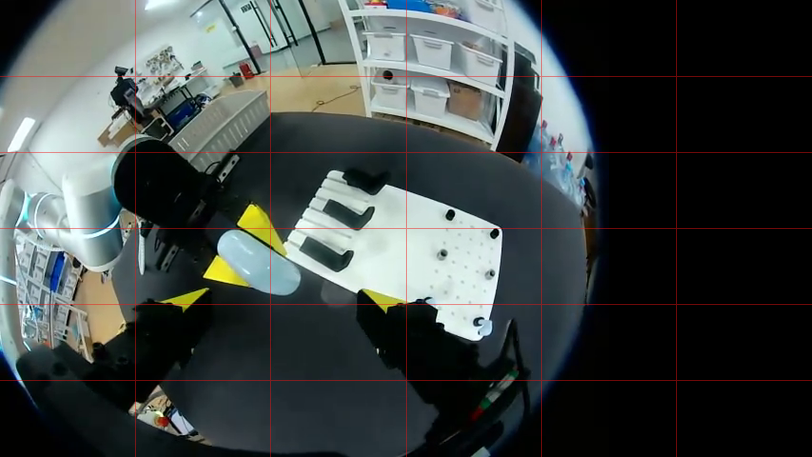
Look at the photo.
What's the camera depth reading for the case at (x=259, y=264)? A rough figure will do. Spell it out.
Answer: eleven centimetres
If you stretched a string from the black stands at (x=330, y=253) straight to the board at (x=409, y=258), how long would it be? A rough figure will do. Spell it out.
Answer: ten centimetres
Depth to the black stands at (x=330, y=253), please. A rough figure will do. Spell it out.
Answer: twenty-two centimetres
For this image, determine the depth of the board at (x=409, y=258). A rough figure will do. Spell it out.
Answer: twenty-one centimetres
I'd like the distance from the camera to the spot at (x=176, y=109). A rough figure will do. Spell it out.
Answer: two hundred eighty centimetres
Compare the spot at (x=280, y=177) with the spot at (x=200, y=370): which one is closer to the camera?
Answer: the spot at (x=200, y=370)
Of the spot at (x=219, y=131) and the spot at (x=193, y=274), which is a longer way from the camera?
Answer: the spot at (x=219, y=131)
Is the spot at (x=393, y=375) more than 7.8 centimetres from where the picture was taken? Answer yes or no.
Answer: yes
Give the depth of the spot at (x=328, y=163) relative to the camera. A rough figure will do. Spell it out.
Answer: thirty-four centimetres
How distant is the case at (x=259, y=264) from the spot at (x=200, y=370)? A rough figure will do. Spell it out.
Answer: twenty-six centimetres
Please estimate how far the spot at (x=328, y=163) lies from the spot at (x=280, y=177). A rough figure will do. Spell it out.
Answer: nine centimetres
